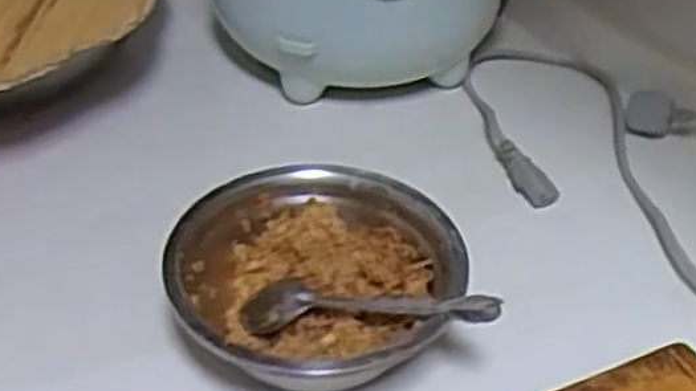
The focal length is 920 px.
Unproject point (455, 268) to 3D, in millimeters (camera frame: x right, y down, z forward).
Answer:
(64, 43, 549)

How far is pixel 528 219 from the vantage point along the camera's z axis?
0.696 metres

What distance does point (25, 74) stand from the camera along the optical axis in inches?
24.09

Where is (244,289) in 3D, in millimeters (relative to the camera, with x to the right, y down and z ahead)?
(-65, 59, 594)

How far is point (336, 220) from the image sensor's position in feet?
1.920

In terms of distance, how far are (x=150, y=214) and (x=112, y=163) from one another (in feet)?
0.196

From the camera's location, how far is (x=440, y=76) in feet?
2.592

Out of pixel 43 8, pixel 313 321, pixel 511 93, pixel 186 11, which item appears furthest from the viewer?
pixel 186 11

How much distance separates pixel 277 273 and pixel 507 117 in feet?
1.004

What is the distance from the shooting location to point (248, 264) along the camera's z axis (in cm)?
59.5

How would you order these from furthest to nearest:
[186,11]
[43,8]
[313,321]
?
[186,11]
[43,8]
[313,321]

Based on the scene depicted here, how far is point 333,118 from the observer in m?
0.776

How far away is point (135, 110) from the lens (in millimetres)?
785

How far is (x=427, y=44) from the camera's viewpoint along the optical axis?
0.722 m

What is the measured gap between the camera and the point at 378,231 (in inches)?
23.30

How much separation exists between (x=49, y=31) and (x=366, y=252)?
283 millimetres

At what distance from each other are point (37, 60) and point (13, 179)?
0.408ft

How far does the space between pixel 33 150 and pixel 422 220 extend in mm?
337

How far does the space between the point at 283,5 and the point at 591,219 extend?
289mm

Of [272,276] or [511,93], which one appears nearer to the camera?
[272,276]

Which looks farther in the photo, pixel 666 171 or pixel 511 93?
pixel 511 93

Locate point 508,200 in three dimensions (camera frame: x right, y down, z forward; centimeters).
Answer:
(12.5, 0.4, 71.3)

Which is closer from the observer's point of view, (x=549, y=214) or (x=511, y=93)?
(x=549, y=214)
